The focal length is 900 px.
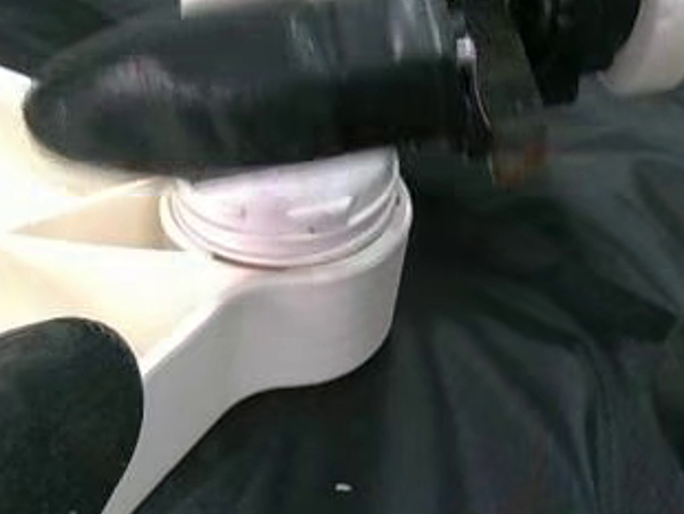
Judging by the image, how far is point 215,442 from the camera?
205 millimetres

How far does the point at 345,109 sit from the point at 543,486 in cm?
10.6

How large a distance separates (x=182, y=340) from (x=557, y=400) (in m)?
0.097

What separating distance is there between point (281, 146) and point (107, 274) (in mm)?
67

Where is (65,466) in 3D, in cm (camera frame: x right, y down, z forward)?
(-2.4, 1.8, 7.7)

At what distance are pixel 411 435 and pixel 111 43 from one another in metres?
0.112

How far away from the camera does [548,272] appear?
253mm

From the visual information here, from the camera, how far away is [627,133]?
313 millimetres

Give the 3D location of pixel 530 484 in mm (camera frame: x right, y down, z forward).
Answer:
(42, 51, 199)

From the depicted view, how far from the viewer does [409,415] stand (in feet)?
0.691

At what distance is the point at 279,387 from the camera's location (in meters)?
0.218

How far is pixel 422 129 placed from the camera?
5.70 inches

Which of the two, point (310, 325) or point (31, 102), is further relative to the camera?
point (310, 325)

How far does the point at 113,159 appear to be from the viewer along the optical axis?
148mm

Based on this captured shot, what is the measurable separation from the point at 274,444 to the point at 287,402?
0.014m

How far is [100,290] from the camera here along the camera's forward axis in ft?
0.625

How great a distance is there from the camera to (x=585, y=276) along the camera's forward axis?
0.832 feet

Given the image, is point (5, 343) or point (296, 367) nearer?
point (5, 343)

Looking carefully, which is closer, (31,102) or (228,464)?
(31,102)

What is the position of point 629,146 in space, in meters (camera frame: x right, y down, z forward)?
(0.097, -0.037, 0.307)

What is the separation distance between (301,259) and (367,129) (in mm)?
59

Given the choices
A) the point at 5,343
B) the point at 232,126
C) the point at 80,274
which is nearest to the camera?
the point at 5,343

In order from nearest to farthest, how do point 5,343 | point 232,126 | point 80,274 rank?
point 5,343 → point 232,126 → point 80,274
